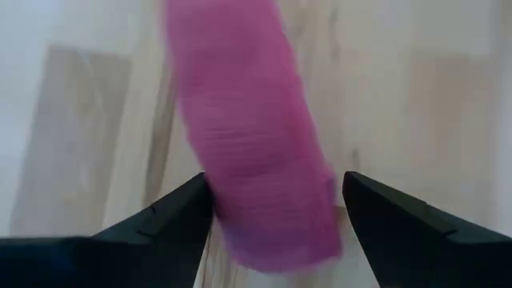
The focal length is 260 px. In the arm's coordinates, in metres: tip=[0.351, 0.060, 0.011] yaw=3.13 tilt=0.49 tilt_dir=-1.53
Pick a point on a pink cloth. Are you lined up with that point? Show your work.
Pink cloth: pixel (248, 118)
Where the gripper would land: (279, 185)
Offset right in the image ≈ -0.012 m
Offset up in the image ≈ 0.025 m
Image right, in the arm's axes = (cos(yaw), sin(yaw)) = (cos(3.13), sin(3.13)) = (-1.000, 0.012)
Image up, in the arm's axes = (-sin(yaw), cos(yaw)) = (-0.012, -1.000)
Move = offset right × image right + offset up × image up = -0.012 × (-1.000, 0.012) + 0.025 × (-0.012, -1.000) = (0.012, -0.025) m
Goal = tip + move = (0.351, 0.060) + (0.012, -0.025) = (0.363, 0.035) m
Length of the move = √(0.012² + (-0.025)²) = 0.028 m
Lined up (within 0.02 m)? 0.028 ≥ 0.02, so no
